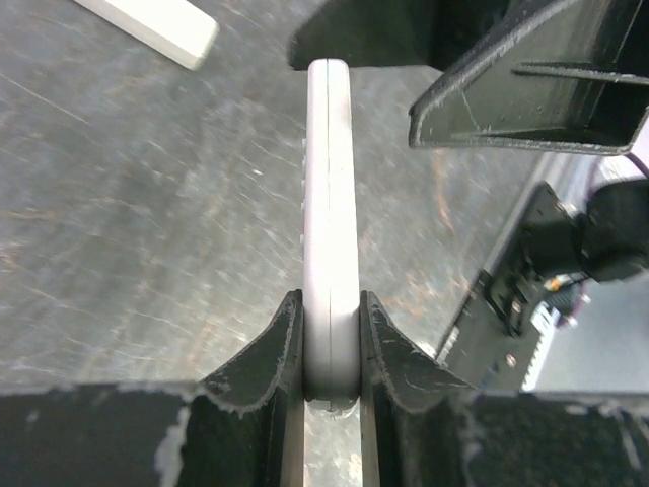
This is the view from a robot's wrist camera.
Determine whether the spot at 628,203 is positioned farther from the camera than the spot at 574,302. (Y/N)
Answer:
N.
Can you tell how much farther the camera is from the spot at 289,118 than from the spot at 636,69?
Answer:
0.218 meters.
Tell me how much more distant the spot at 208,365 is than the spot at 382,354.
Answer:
0.193 meters.
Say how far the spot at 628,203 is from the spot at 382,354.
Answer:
0.400 meters.
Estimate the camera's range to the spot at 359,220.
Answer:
0.380 meters.
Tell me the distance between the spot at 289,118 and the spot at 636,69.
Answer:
0.256 meters.
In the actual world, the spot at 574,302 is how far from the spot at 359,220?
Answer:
0.322 meters.
